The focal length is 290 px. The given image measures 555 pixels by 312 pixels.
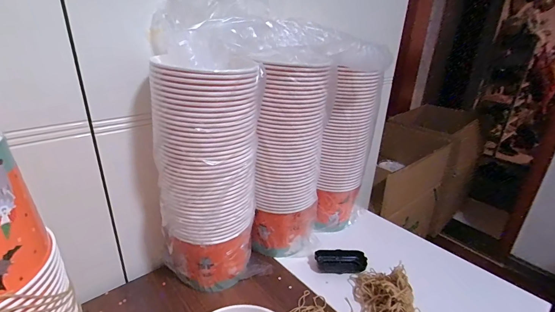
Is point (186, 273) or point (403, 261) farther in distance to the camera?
point (403, 261)

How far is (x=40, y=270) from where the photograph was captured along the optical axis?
0.304 m

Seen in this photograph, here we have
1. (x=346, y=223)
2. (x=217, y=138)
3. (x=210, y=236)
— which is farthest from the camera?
(x=346, y=223)

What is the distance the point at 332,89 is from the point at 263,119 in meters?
0.155

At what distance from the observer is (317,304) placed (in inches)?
22.37

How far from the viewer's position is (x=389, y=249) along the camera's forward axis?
2.780ft

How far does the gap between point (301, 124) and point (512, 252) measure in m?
2.207

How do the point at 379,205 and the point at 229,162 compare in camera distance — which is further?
the point at 379,205

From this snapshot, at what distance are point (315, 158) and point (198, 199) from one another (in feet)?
0.820

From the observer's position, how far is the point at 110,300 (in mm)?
554

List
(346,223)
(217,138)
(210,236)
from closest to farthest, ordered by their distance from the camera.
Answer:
(217,138) → (210,236) → (346,223)

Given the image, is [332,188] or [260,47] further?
[332,188]

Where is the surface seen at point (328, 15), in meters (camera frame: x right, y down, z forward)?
(0.183, -0.509, 1.065)

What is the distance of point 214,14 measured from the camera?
0.494 metres

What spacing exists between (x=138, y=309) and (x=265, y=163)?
0.355 meters

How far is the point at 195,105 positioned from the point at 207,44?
3.74 inches

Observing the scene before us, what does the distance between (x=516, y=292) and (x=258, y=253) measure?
0.586 m

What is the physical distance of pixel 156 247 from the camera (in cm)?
61.7

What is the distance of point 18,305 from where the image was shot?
0.903 feet

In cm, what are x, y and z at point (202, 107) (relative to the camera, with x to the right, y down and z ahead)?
(-10.5, -6.8, 41.2)

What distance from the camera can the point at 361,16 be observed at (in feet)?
3.274

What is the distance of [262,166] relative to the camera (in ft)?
1.846

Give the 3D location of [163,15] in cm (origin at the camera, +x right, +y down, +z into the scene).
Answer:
(-18.5, -22.7, 47.7)
